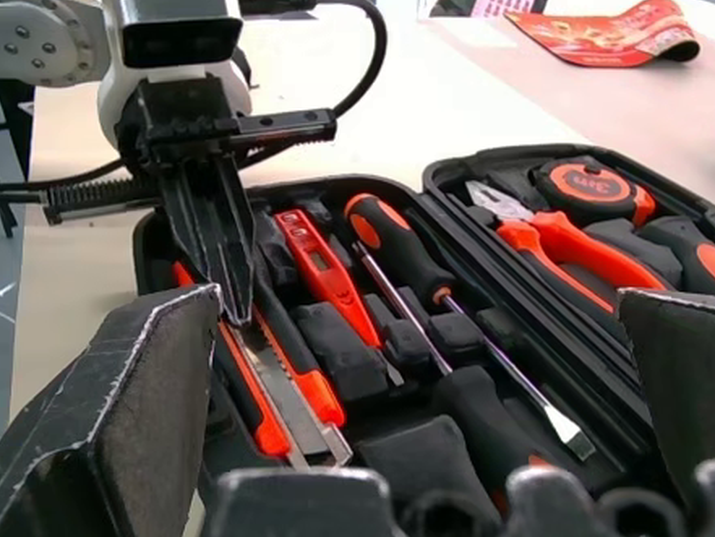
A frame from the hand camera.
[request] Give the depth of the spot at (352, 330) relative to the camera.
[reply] 24.8 cm
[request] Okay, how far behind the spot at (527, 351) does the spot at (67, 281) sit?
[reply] 5.4 cm
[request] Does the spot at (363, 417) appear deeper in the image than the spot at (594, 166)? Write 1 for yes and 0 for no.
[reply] 0
